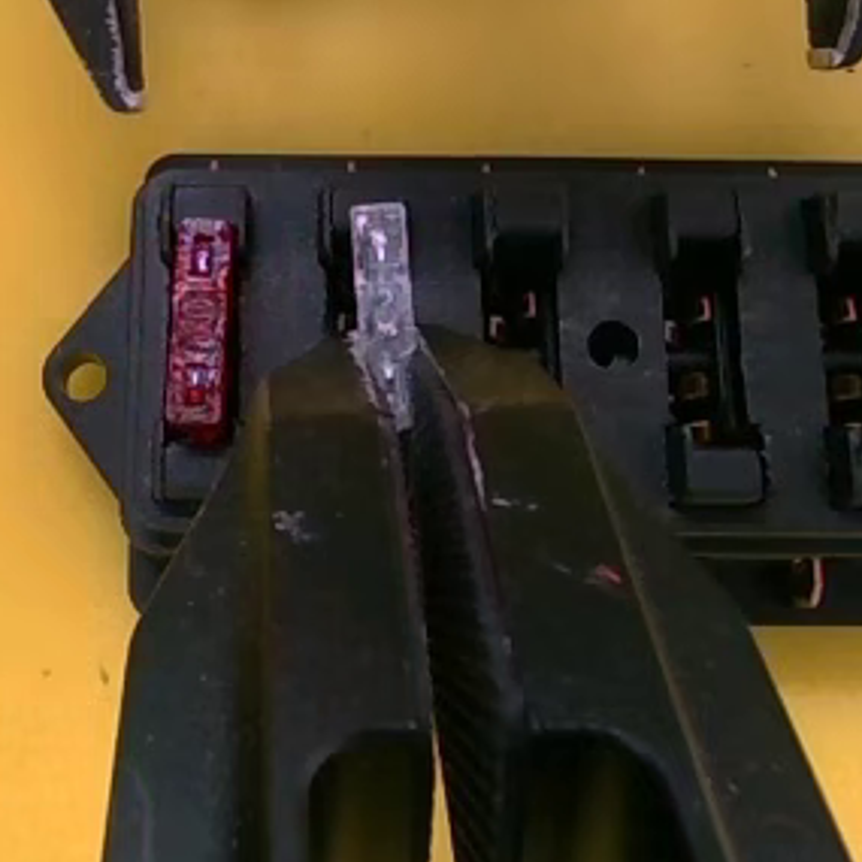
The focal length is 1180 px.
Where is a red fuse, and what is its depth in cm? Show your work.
Location: (204, 240)
Opposite edges: (197, 443), (202, 219)
Size in the image = sqrt((202 - 197)^2 + (443 - 219)^2) = 224 px
Actual size: about 2.0 cm
Distance from the camera = focal length * actual size / size in the image = 1180 * 2.0 / 224 = 10.5 cm
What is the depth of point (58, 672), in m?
0.122
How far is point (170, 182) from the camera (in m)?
0.111
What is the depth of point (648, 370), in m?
0.108
